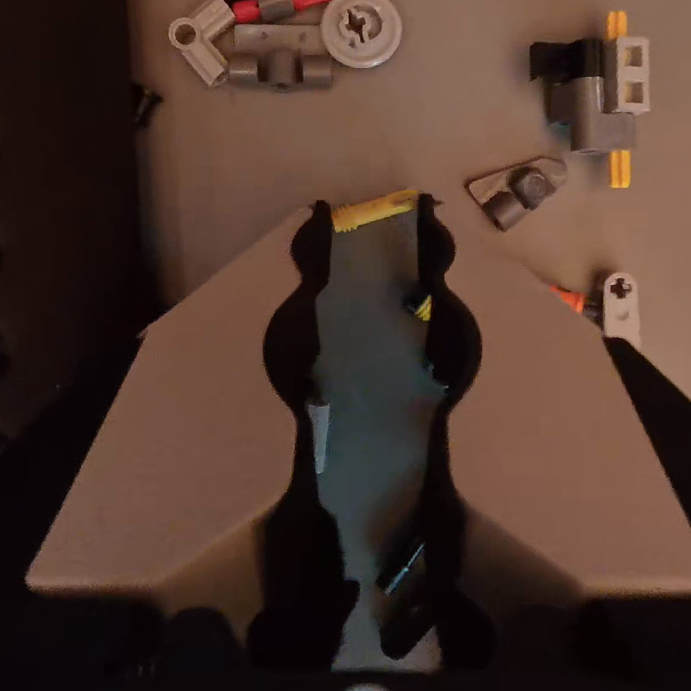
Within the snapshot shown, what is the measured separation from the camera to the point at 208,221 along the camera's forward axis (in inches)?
6.30

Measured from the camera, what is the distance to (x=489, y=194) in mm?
154

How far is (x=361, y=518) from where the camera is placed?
167 millimetres

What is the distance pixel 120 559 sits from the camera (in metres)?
0.07

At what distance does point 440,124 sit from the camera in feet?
0.50

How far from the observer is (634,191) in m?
0.15

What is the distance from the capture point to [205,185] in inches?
6.26

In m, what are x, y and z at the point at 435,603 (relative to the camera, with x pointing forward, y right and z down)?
(0.165, 0.022, 0.060)

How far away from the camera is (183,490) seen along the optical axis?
7.5 cm

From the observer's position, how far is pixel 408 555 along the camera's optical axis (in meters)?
0.16
